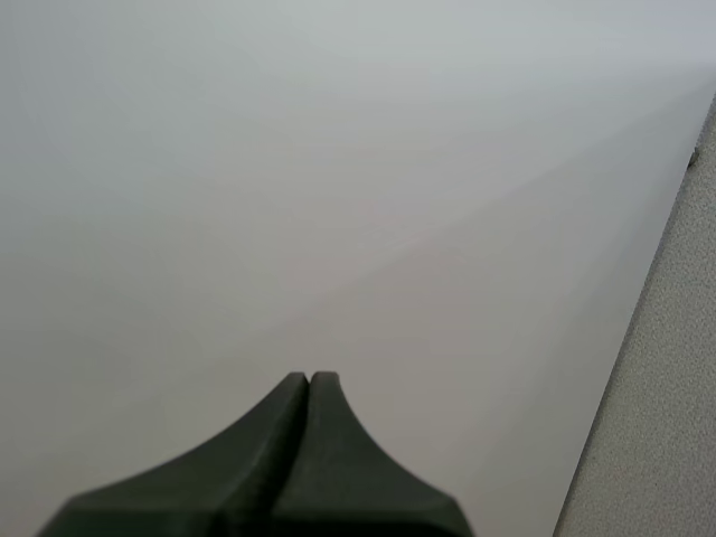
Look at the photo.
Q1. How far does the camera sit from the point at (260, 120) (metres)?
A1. Around 0.291 metres.

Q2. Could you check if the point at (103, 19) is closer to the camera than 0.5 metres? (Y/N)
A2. Y.

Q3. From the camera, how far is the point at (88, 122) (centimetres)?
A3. Around 26.3 centimetres.

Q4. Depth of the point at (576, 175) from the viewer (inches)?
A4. Around 14.4 inches.

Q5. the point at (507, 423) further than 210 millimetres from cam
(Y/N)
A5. Y.

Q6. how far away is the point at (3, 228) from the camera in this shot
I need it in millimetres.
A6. Around 265 millimetres.

